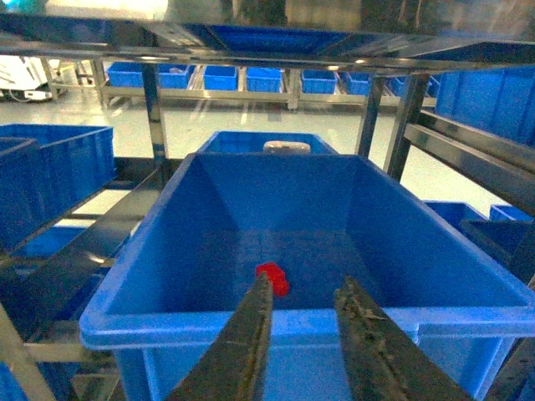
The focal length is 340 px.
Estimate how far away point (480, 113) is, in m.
0.864
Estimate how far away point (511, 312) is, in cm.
24.7
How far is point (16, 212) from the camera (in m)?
0.612
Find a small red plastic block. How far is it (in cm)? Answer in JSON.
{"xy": [276, 273], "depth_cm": 52.6}
